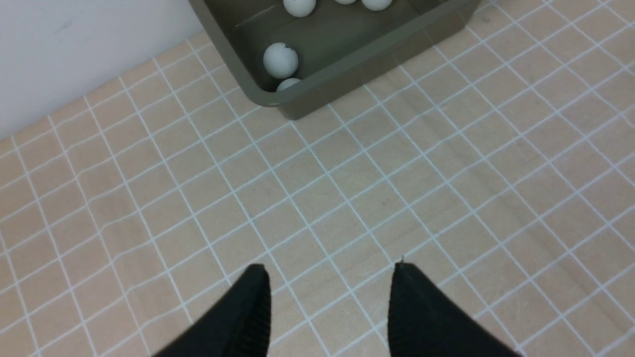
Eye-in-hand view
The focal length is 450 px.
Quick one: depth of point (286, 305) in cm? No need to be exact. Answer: 43 cm.
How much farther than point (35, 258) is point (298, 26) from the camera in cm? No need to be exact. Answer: 8 cm.
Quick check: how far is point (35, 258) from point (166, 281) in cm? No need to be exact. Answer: 15 cm.
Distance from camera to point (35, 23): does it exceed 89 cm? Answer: No.
